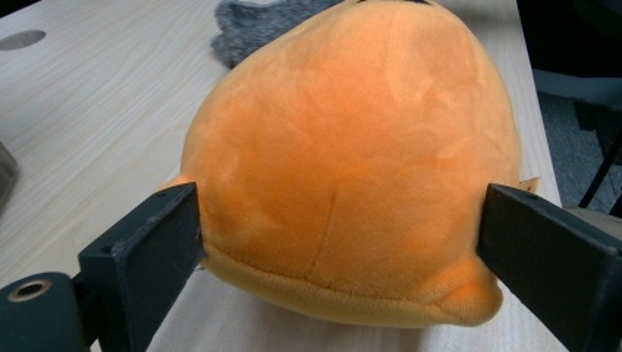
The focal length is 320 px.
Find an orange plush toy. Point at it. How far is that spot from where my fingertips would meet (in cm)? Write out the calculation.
Where the fingertips would meet: at (338, 197), depth ~ 11.4 cm
Orange plush toy: at (352, 147), depth ~ 8.1 cm
Ahead = object depth - fingertip depth = 8.1 - 11.4 = -3.3 cm
Right of the fingertips ~ 0.1 cm
Down from the fingertips ~ -1.5 cm
Distance = sqrt(ahead**2 + right**2 + down**2) = sqrt((-3.3)**2 + 0.1**2 + (-1.5)**2) = 3.6 cm
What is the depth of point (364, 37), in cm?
8.4
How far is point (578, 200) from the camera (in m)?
0.956
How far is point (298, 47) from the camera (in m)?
0.089
